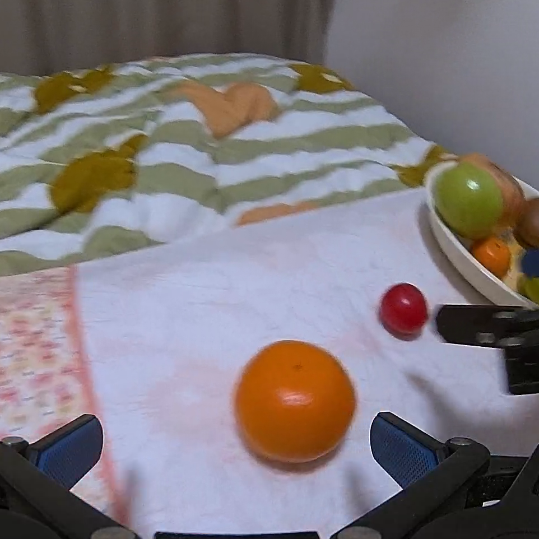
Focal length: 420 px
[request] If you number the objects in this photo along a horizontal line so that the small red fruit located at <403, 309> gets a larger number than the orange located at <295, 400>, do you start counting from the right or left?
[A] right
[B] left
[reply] [B]
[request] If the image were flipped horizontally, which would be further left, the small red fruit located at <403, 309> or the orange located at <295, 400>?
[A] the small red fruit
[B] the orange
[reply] [A]
